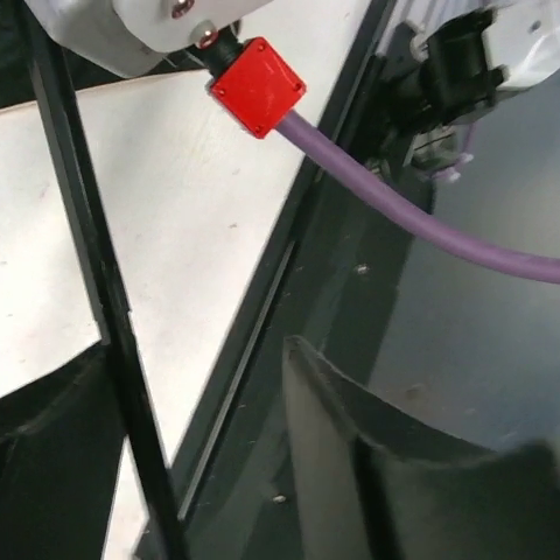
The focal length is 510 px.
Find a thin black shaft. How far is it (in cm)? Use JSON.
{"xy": [119, 333], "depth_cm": 12.2}
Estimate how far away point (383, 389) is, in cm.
52.9
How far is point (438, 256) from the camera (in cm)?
57.2
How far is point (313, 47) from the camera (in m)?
0.510
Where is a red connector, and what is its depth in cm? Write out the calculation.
Position in the image: (259, 88)
Endpoints: (232, 115), (283, 61)
Size in the image = √((283 - 232)² + (115 - 61)²) = 74 px
Actual size ≈ 1.7 cm
Depth = focal length × actual size / size in the image = 510 × 1.7 / 74 = 11.7 cm
